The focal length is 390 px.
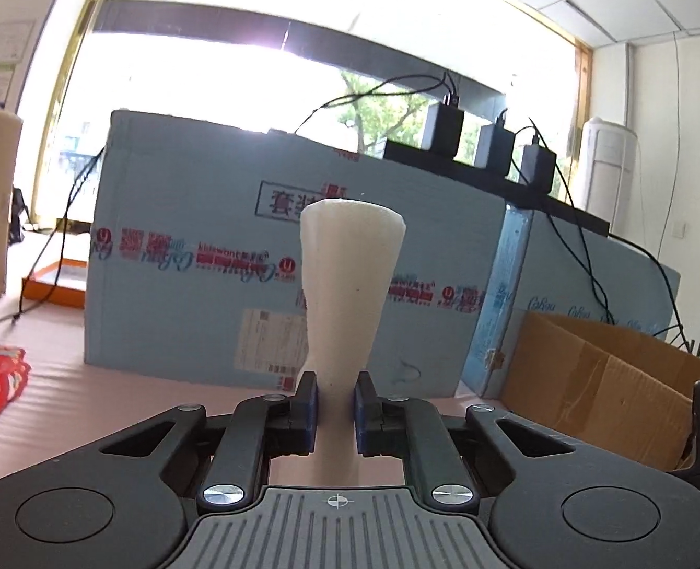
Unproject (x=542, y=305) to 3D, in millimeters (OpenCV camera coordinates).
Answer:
(284, 31, 526)

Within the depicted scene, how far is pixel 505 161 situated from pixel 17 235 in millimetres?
1083

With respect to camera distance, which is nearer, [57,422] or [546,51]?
[57,422]

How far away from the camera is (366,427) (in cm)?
9.6

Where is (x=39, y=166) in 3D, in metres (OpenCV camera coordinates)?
(-1.711, -0.657, 1.581)

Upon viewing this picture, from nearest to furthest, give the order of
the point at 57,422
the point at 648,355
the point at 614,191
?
1. the point at 57,422
2. the point at 648,355
3. the point at 614,191

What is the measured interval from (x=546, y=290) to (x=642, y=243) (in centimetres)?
199.1

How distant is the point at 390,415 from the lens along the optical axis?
0.334ft

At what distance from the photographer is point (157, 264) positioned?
369mm

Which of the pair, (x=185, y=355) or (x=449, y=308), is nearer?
(x=185, y=355)

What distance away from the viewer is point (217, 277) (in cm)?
39.2

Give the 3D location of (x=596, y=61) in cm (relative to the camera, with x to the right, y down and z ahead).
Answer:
(184.6, -165.3, 211.4)

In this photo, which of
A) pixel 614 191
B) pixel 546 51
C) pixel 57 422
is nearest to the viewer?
pixel 57 422

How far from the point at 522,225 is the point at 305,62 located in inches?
105.78

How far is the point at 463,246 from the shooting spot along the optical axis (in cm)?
47.2

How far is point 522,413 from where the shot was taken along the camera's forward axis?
0.479 m

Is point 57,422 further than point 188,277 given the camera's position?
No

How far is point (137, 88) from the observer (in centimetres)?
193.8

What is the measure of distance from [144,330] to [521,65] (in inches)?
128.51

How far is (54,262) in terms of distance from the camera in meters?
0.655

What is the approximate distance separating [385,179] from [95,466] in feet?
1.339

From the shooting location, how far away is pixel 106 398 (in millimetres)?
316

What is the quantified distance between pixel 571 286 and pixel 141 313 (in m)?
0.586
